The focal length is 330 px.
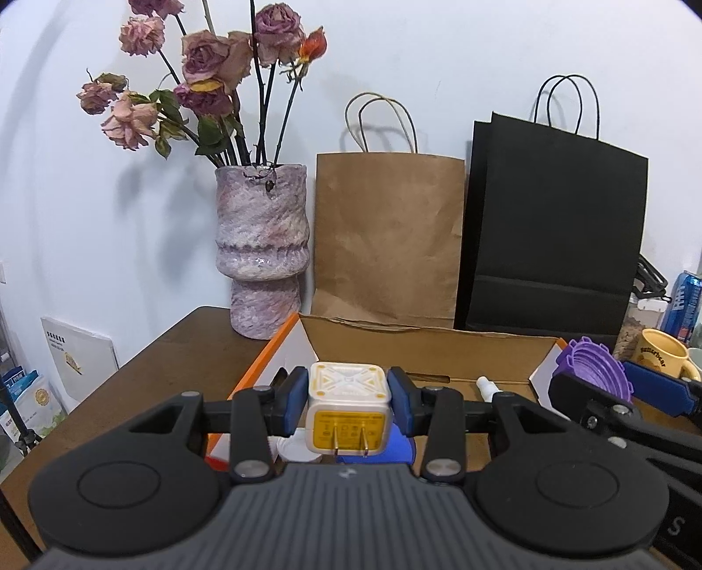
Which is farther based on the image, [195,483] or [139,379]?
[139,379]

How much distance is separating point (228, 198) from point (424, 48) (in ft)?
1.182

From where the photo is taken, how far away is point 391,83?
408mm

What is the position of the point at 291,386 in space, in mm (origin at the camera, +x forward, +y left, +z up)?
(113, 21, -34)

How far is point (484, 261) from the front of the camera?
1.207ft

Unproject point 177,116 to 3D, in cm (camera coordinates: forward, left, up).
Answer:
(36.3, 23.9, 24.6)

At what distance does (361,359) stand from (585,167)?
0.377m

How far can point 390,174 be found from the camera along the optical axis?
0.406 m

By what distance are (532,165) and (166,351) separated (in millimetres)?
532

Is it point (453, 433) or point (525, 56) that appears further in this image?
point (525, 56)

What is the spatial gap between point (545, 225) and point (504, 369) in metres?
0.185

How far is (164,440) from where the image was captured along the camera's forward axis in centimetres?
6.2

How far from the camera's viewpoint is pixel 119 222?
56.1 cm

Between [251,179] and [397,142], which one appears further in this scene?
[397,142]

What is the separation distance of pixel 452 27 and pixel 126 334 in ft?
3.006

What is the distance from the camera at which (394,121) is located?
429 millimetres

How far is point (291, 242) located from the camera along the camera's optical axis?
1.359ft

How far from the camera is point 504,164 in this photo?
332 mm

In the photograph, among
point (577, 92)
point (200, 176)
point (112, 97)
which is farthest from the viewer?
point (200, 176)

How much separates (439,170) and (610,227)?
0.808 feet

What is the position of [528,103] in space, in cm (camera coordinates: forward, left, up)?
(38.0, -27.0, 28.6)

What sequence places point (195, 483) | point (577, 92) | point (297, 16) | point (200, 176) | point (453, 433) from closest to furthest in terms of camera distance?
1. point (195, 483)
2. point (453, 433)
3. point (297, 16)
4. point (577, 92)
5. point (200, 176)

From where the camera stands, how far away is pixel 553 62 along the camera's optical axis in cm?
34.2
